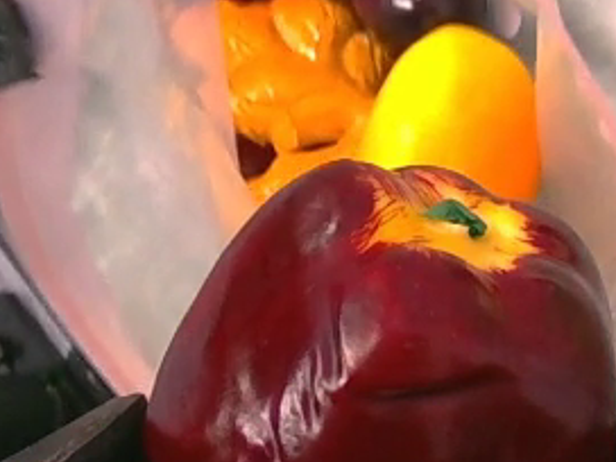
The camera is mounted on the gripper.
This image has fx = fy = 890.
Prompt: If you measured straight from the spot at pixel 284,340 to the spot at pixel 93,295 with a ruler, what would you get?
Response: Roughly 7.8 centimetres

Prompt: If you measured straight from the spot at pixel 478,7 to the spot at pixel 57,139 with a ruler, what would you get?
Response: Roughly 21.0 centimetres

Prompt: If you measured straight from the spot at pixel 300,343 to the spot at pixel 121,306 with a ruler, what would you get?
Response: Roughly 8.1 centimetres

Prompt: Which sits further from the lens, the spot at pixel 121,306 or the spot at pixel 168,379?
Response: The spot at pixel 121,306

